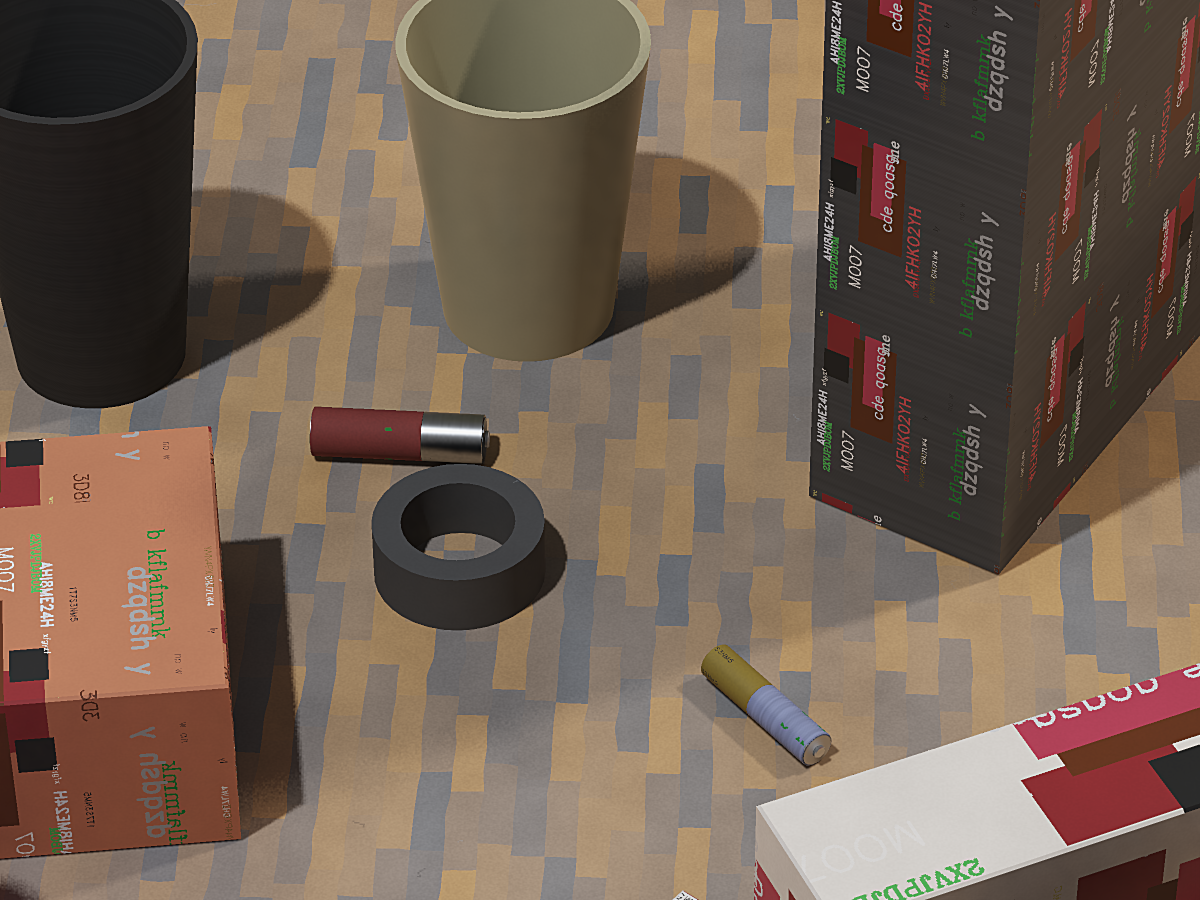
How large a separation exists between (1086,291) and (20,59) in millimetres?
314

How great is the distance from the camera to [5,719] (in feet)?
3.807

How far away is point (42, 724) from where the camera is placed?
1.163 metres

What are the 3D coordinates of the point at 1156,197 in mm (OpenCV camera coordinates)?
(156, -71, 1273)

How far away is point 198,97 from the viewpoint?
144.4 cm

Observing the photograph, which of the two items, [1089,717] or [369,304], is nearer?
[1089,717]

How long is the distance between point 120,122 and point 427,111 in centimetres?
9.0

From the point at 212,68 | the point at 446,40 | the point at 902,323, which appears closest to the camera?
the point at 902,323

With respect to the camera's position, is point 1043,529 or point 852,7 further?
point 1043,529

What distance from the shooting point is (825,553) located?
1.282m

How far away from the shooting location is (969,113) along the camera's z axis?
46.41 inches

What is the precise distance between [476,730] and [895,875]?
145mm

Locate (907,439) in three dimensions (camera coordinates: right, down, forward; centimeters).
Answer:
(8.6, -0.3, 126.3)

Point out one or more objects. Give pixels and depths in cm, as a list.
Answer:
- battery (766, 704): 122.3 cm

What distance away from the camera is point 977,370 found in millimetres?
1232

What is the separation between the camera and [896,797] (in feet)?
3.798

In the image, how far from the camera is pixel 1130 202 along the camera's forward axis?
1.256 meters

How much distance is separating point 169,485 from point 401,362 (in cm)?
14.3
